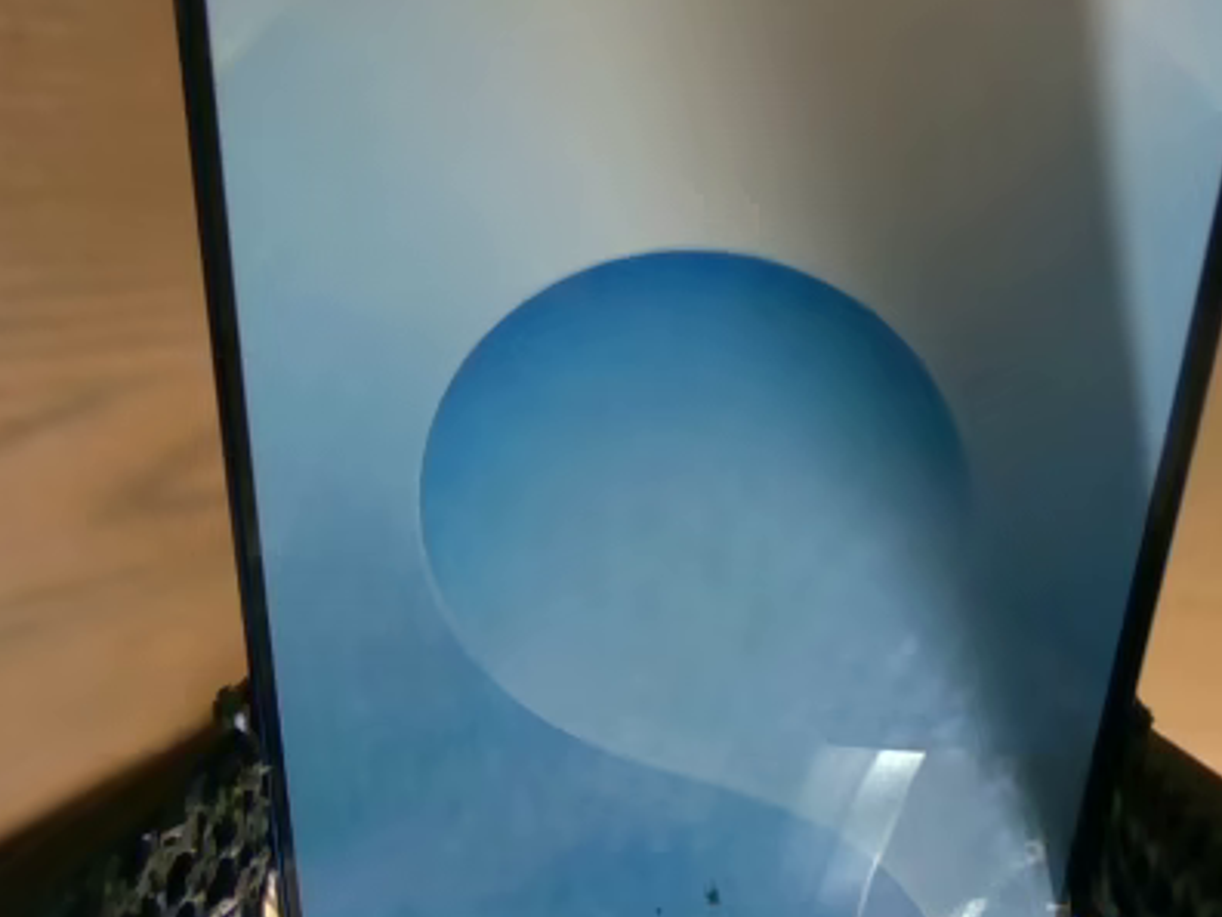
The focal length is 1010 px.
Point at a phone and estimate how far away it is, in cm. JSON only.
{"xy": [723, 162], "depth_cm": 7.3}
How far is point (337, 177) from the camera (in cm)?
7.5
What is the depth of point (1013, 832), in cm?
8.9
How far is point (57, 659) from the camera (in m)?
0.306
